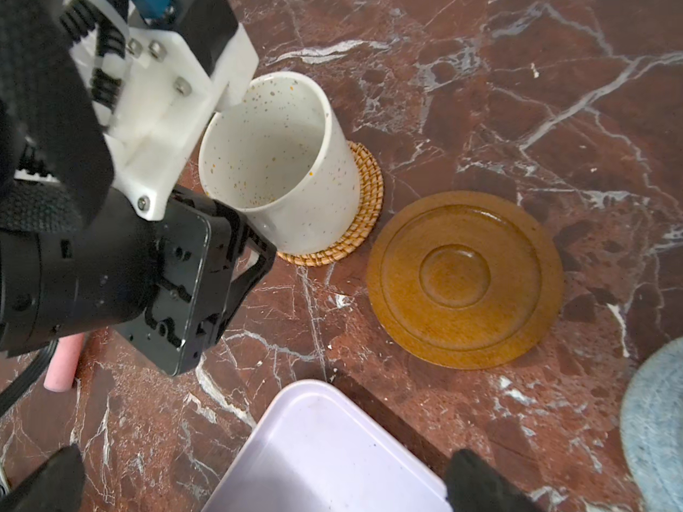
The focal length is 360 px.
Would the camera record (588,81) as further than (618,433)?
Yes

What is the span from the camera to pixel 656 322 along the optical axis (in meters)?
0.236

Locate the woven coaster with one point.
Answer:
[364,198]

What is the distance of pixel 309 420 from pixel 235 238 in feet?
0.510

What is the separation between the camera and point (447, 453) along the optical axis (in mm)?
239

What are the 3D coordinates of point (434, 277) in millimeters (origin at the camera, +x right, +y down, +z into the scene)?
(57, 14, 264)

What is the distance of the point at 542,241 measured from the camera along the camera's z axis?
25.0 cm

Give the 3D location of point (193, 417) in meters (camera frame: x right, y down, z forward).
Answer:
(-0.123, 0.125, 0.283)

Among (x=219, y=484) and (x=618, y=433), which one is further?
(x=219, y=484)

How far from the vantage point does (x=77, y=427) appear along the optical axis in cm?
31.0

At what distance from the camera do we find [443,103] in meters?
0.307

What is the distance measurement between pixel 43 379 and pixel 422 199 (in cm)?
41.3

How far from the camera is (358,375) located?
0.264 m

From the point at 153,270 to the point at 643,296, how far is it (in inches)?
10.10

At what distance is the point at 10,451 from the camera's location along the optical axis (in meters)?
0.324

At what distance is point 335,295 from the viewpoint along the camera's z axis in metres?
0.284

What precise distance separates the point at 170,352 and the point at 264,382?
14.6 cm

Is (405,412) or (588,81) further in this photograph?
(588,81)
